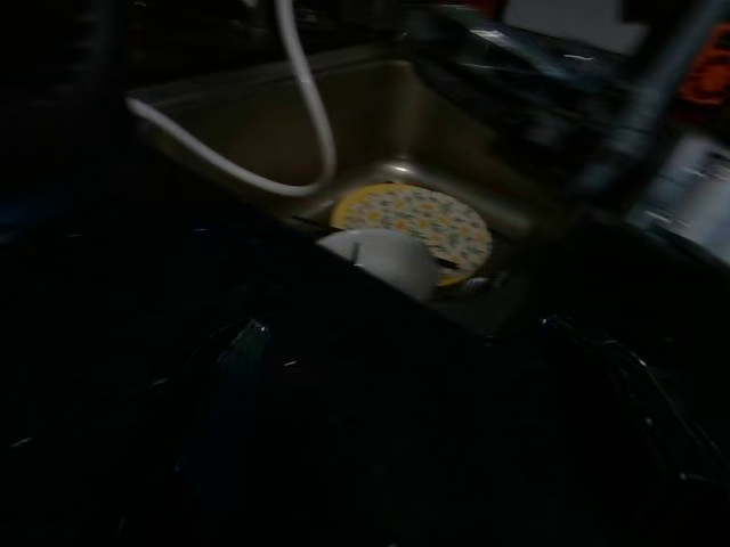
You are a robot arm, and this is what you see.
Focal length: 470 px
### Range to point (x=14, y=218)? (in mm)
It's 214 mm away.

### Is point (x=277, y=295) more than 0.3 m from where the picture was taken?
No

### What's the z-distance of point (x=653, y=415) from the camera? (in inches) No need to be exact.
Maybe 3 in.

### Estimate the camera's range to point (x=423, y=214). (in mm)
About 664 mm from the camera.

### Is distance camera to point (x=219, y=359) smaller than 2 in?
No

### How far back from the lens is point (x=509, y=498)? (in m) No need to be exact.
About 0.15 m.

